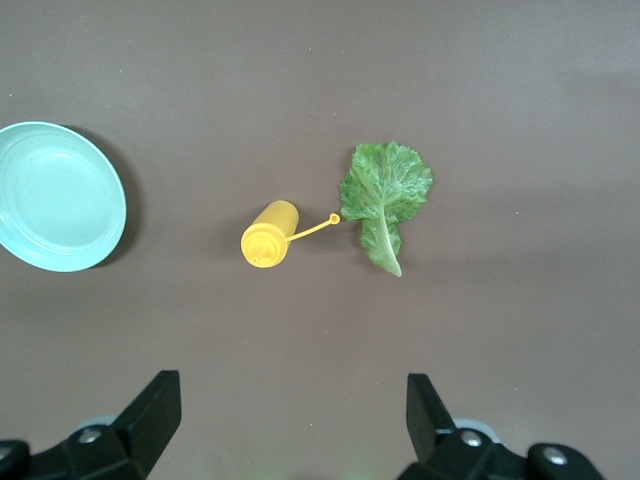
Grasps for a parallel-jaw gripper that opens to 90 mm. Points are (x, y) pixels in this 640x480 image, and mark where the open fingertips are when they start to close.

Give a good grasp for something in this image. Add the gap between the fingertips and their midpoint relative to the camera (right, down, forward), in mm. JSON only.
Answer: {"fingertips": [[266, 207], [276, 270]], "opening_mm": 70, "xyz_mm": [-54, -2, 408]}

